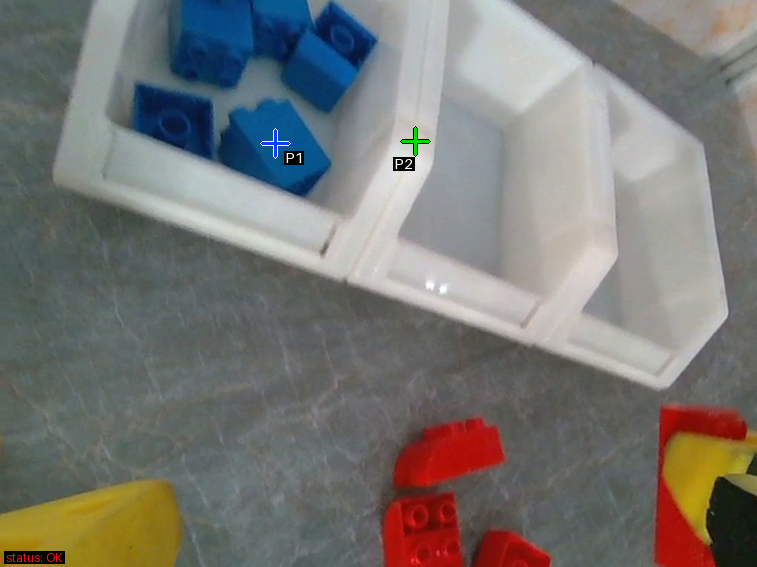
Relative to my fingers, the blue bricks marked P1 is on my left.
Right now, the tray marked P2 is 17.6 centimeters from the gripper tips.
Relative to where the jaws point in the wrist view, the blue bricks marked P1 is 3.2 centimeters up.
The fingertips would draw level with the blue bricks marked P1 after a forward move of 18.5 centimeters.
